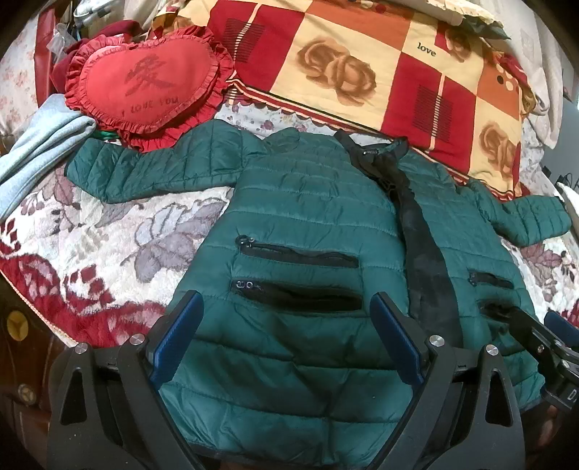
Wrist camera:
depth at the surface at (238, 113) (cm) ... 47
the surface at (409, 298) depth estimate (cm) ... 17
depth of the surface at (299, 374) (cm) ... 14
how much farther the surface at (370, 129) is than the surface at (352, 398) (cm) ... 32
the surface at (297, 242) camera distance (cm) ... 22
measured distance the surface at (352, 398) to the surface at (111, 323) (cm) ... 25
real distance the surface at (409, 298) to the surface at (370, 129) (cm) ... 42
